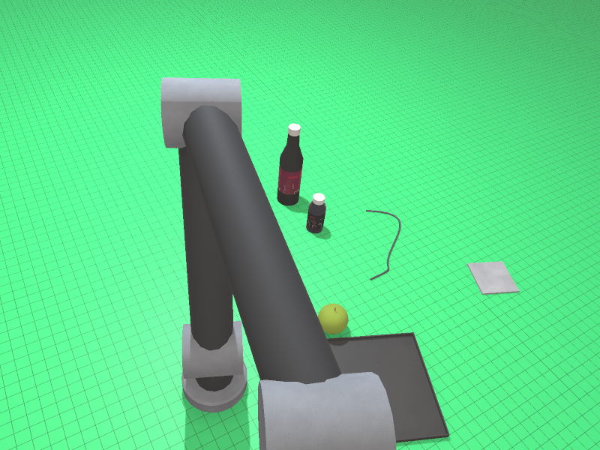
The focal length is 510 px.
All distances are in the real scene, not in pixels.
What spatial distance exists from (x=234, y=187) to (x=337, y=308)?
56.5 centimetres

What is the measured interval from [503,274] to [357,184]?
46.3 centimetres

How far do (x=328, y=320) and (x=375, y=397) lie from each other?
63.7 cm

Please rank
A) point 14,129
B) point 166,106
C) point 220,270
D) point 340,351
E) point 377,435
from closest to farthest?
1. point 377,435
2. point 166,106
3. point 220,270
4. point 340,351
5. point 14,129

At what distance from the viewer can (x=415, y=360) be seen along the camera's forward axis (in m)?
1.050

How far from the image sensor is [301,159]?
127.9 cm

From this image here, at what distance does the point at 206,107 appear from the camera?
64.2cm

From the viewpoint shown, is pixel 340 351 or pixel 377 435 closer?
pixel 377 435

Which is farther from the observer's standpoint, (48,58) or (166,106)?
(48,58)

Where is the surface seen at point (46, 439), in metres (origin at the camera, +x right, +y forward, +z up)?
(-0.440, 0.876, -0.371)

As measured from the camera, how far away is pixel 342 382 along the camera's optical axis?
1.396 ft

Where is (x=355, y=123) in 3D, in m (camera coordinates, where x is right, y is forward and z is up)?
(0.187, 1.689, 0.340)

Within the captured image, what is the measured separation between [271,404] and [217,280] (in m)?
0.404

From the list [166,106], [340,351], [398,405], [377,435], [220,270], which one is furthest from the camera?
[340,351]

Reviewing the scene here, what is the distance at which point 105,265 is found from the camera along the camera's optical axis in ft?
3.814

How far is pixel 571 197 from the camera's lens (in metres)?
1.500

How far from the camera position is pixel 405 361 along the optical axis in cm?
104.5

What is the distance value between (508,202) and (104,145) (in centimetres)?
118.5

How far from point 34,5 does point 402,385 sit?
2130 mm

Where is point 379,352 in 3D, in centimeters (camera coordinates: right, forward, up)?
(16.5, 105.7, -26.6)

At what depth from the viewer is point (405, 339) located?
1085 millimetres

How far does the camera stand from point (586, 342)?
1.125 meters

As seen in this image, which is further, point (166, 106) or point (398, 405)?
point (398, 405)
